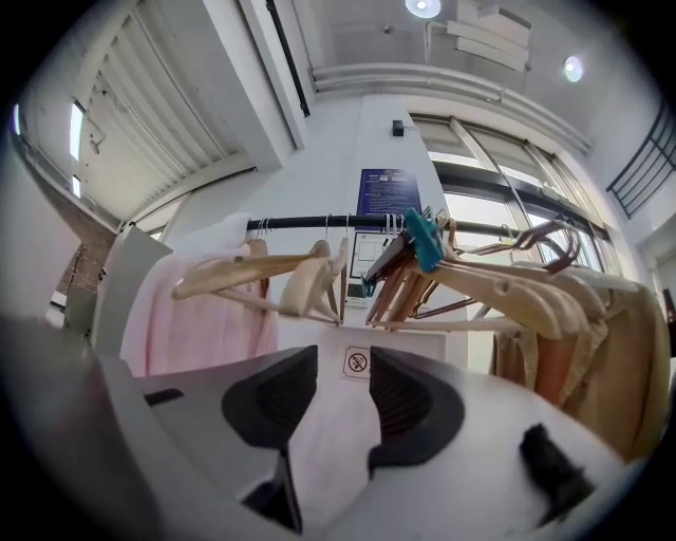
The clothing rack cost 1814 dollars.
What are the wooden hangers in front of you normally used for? Hanging up clothes
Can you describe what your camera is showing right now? My black gripper fingers are in front of a clothes rack with wooden hangers, a pink garment on the left and brownish clothing on the right, in a bright white room with tall windows.
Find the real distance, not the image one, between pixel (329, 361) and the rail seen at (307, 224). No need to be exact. 46 centimeters
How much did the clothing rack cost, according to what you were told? 1814 dollars
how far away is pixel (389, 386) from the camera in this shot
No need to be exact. 8 centimeters
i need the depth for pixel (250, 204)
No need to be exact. 97 centimeters
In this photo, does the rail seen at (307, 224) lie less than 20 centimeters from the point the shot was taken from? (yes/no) no
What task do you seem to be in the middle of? Handling clothes or hangers on a rack
